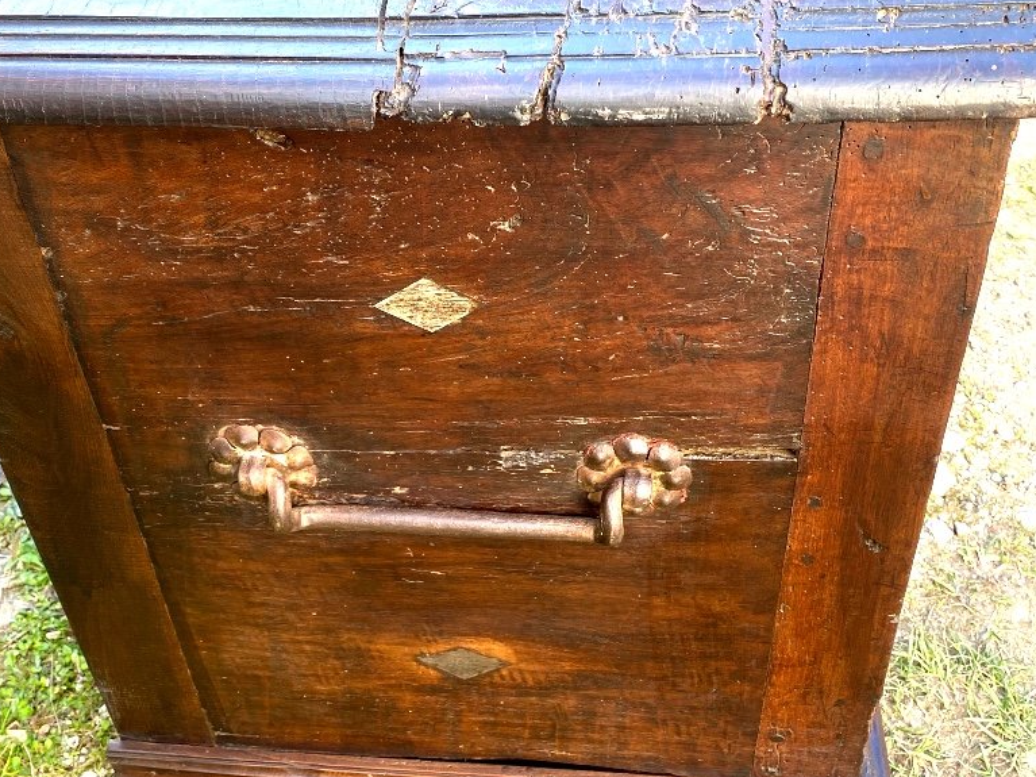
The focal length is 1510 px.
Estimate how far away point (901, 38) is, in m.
0.697
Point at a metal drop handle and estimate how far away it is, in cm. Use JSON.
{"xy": [594, 473], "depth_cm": 86.2}
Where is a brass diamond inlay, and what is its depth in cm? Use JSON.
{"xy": [427, 304], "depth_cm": 81.3}
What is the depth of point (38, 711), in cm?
123.0
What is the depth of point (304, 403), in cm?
86.8
